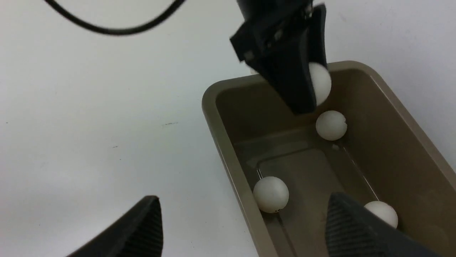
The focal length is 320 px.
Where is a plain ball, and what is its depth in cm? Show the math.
Pixel: (271, 195)
Opposite edges: (264, 177), (278, 211)
Span in the image = sqrt((278 - 264)**2 + (211 - 177)**2) = 37 px
Real span ~ 3.9 cm
Depth = focal length * real span / span in the image = 320 * 3.9 / 37 = 33.7 cm
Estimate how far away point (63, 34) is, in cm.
47.2
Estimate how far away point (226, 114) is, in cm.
37.3
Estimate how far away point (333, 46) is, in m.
0.492
